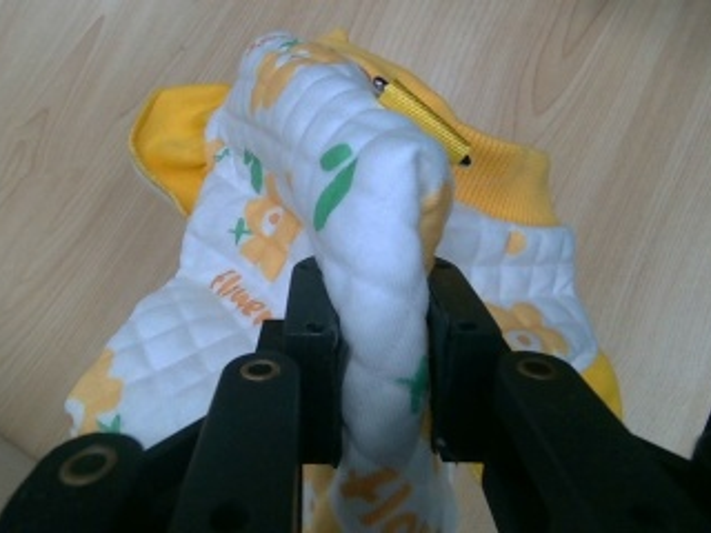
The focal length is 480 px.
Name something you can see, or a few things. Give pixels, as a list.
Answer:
- cloth (341, 200)

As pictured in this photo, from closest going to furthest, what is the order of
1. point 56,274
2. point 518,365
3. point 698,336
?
point 518,365 < point 698,336 < point 56,274

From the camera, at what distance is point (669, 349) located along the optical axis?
0.820 feet

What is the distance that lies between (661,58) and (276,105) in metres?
0.271

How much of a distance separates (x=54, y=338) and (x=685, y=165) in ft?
1.182

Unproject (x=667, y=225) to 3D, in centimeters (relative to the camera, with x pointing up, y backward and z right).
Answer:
(2.1, -26.1, 16.2)

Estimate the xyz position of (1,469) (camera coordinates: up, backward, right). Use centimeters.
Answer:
(-9.9, -22.2, -17.3)

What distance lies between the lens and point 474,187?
128mm

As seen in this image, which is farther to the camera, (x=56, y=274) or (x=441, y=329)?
(x=56, y=274)

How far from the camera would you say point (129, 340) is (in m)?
0.105

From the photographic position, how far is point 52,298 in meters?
0.270

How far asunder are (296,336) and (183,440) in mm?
22

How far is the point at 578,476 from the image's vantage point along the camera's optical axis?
0.054m

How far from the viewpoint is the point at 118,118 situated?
0.287 meters

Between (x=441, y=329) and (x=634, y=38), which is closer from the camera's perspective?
(x=441, y=329)

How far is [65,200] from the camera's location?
0.280 meters

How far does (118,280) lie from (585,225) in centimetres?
25.9

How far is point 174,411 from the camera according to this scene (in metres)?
0.091
